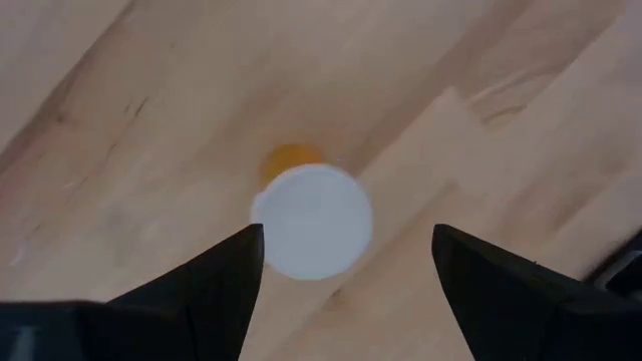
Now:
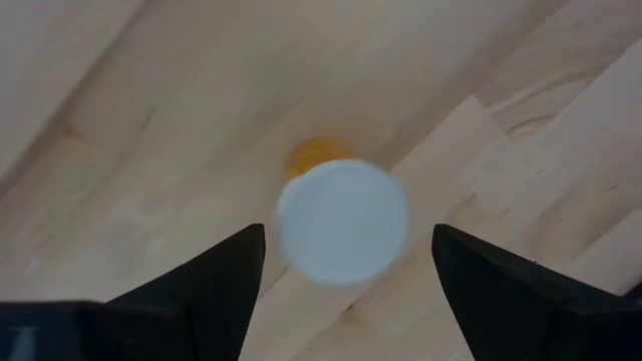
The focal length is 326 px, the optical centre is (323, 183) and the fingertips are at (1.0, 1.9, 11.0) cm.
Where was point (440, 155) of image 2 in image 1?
[421, 145]
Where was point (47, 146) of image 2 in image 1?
[39, 132]
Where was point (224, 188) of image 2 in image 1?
[210, 180]
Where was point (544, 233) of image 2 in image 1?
[517, 217]
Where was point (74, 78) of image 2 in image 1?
[68, 65]
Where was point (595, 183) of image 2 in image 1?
[563, 168]
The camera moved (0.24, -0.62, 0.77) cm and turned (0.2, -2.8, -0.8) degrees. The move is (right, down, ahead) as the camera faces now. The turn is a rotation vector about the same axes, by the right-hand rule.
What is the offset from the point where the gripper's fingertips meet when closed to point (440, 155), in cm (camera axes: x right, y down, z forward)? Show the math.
Match in image 1: (421, 145)
Lens distortion: small
With the camera's turn undone = (421, 145) rotated by (-0.2, 2.8, 0.8) degrees = (439, 147)
Shift in y = 147 - 155 = -8 px, too small to triangulate
Depth by eye ≈ 18.1 cm
Right of the camera = (x - centre x) * depth / focal length = (440 - 323) * 18.1 / 326 = 6.5 cm
Down from the camera = (y - centre y) * depth / focal length = (155 - 183) * 18.1 / 326 = -1.6 cm
From the fingertips = (right, down, depth) - fingertips = (6.5, -1.6, 18.1) - (1.0, 1.9, 11.0) = (5.5, -3.5, 7.1) cm
Is that point where the fingertips would close? no
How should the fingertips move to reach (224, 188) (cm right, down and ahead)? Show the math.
Match in image 1: (210, 180)
Lens distortion: small
With the camera's turn undone = (210, 180) rotated by (-0.2, 2.8, 0.8) degrees = (228, 180)
Shift in y = 180 - 188 = -8 px, too small to triangulate
Depth by eye ≈ 16.9 cm
Right of the camera = (x - centre x) * depth / focal length = (224 - 323) * 16.9 / 326 = -5.1 cm
Down from the camera = (y - centre y) * depth / focal length = (188 - 183) * 16.9 / 326 = 0.3 cm
From the fingertips = (right, down, depth) - fingertips = (-5.1, 0.3, 16.9) - (1.0, 1.9, 11.0) = (-6.1, -1.6, 5.9) cm
Is that point where the fingertips would close? no
